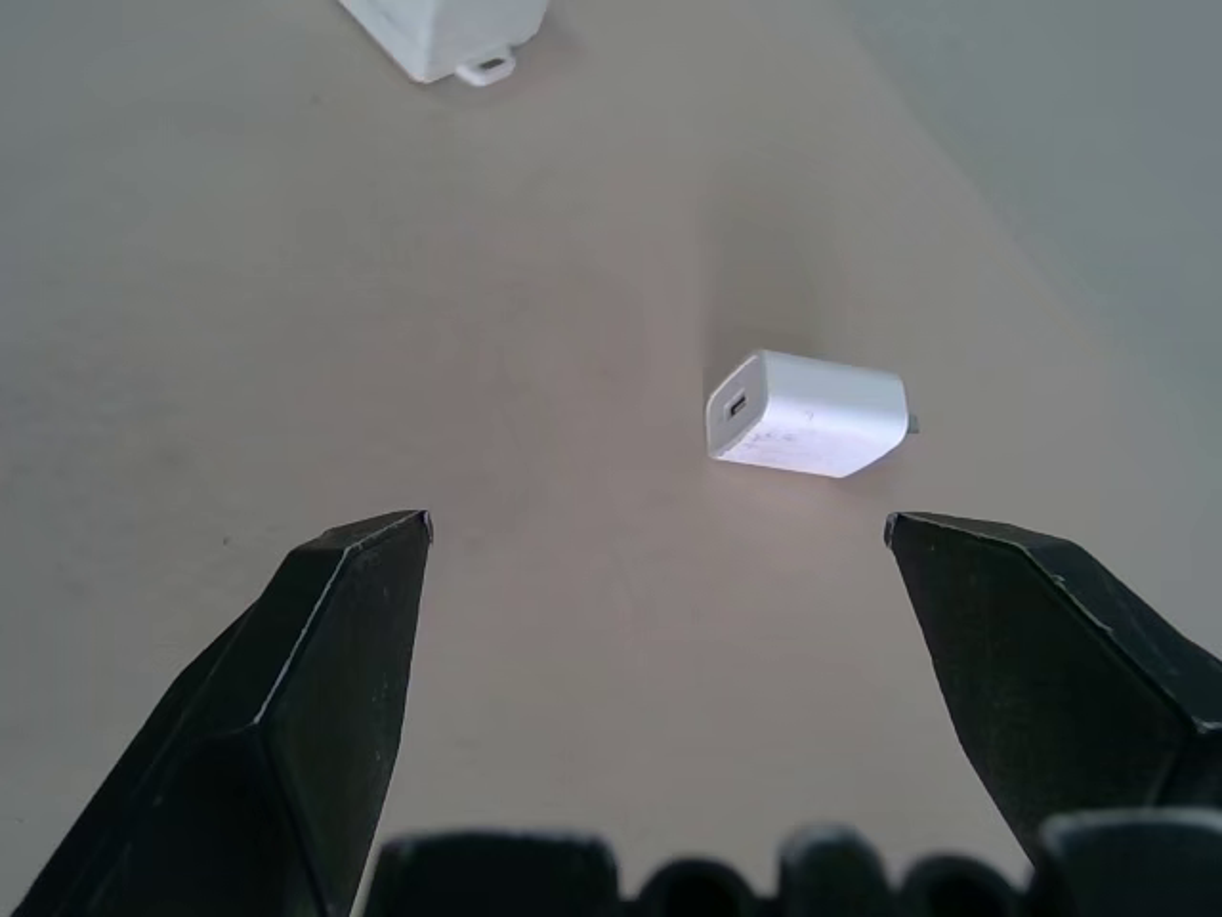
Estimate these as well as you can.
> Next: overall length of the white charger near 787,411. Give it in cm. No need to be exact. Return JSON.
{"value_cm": 6}
